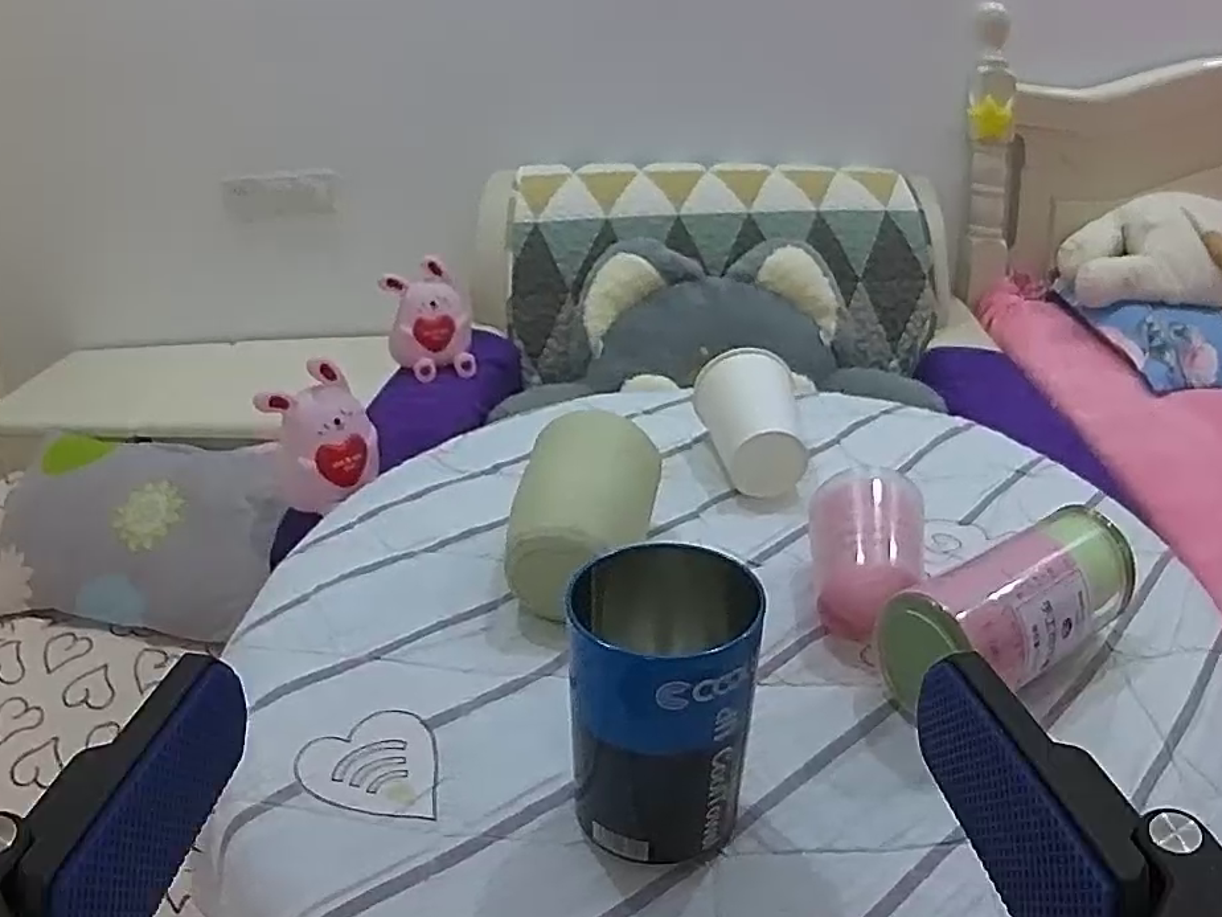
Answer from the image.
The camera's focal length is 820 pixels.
To place the small pink cup at (x=861, y=518) at the blue cup at (x=663, y=626), the robot would have to move it horizontally to the left in the image.
the white paper cup at (x=743, y=393) is the destination; in depth from the camera, the blue cup at (x=663, y=626) goes farther
Sliding the white paper cup at (x=743, y=393) over to the blue cup at (x=663, y=626) would move it in the image in this vertical direction: down.
